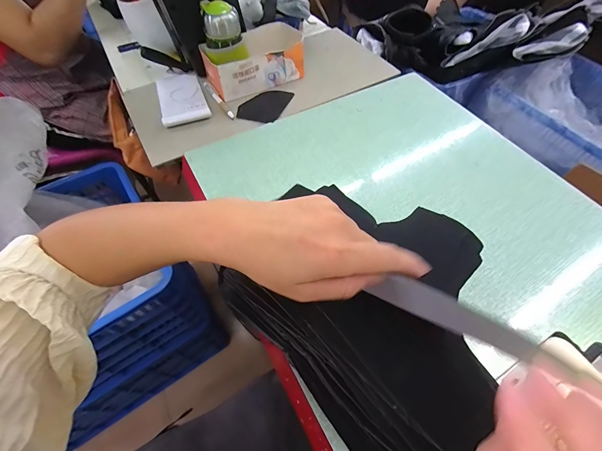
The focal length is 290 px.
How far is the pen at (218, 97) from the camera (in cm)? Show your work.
Edge pixels: (202, 80), (234, 119)
Actual span across the line of sight ≈ 10.1 cm
Apparent span = √((234 - 202)² + (119 - 80)²) = 50 px
Depth = focal length · actual span / apparent span = 290 · 10.1 / 50 = 58.6 cm
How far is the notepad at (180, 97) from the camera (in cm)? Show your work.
Edge pixels: (175, 74), (187, 123)
Actual span across the line of sight ≈ 10.1 cm
Apparent span = √((187 - 175)² + (123 - 74)²) = 50 px
Depth = focal length · actual span / apparent span = 290 · 10.1 / 50 = 58.6 cm
